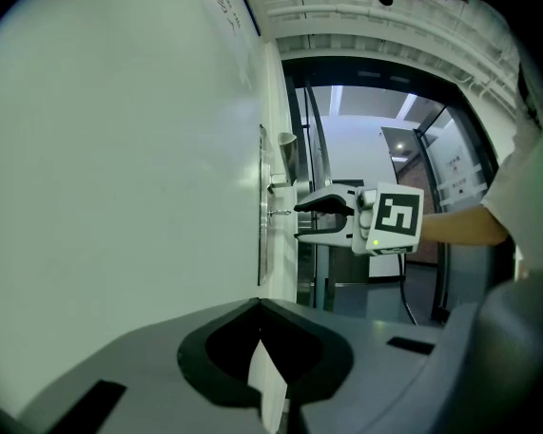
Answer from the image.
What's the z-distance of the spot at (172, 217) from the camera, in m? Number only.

0.080

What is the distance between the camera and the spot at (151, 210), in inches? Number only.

2.5

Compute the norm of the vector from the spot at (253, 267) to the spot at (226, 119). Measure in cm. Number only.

21.3

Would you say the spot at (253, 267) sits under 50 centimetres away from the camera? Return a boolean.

True

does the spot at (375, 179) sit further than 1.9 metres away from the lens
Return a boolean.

True

